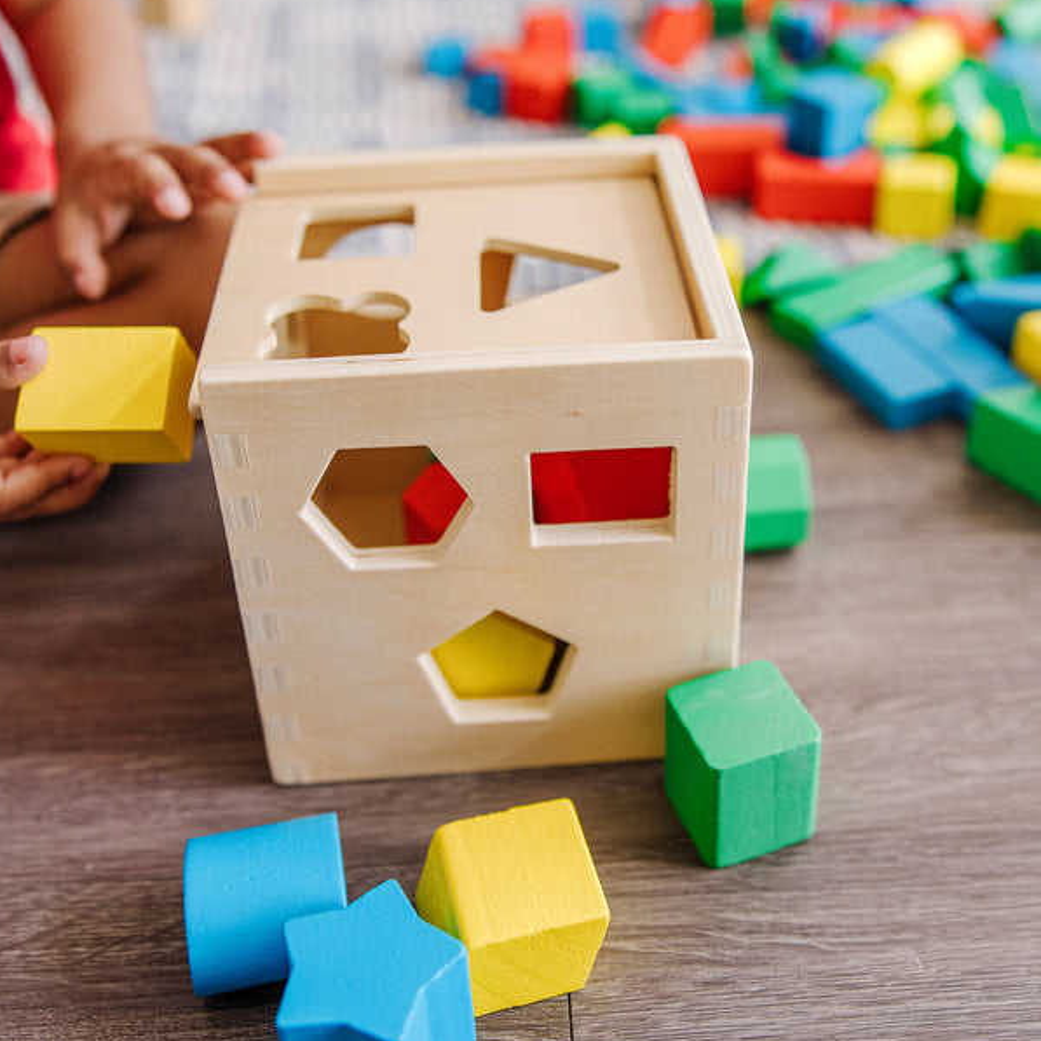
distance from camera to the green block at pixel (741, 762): 53.4 centimeters
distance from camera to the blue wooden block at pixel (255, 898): 52.3 centimeters
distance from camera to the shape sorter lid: 58.4 centimeters
